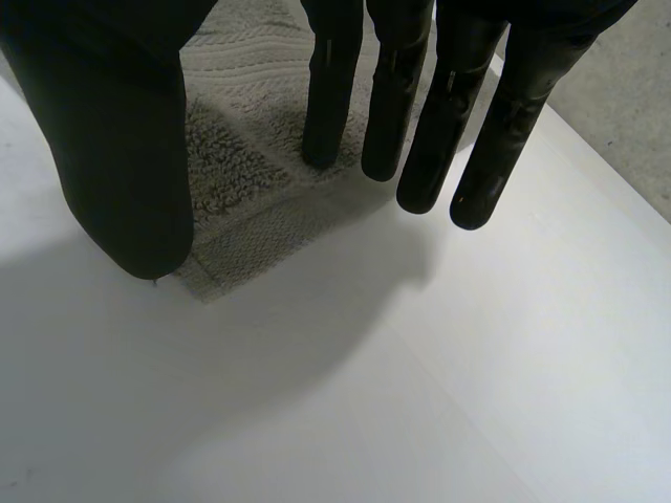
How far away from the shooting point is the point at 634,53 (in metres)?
0.491

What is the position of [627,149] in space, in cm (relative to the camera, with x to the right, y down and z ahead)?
(38.2, -12.8, 52.8)

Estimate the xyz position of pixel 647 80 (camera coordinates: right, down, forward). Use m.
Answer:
(0.380, -0.203, 0.493)

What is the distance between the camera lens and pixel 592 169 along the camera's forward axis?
0.463 metres

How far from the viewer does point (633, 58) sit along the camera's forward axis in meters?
0.493

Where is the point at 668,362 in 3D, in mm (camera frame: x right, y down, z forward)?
(198, 67, 241)

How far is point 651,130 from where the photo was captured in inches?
19.98

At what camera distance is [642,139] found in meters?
0.516

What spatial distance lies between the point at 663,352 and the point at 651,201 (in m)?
0.384

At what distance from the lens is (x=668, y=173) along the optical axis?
51.3 centimetres

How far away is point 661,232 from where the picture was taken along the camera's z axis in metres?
0.452

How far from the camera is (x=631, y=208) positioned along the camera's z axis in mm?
448

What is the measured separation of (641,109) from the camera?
1.661ft
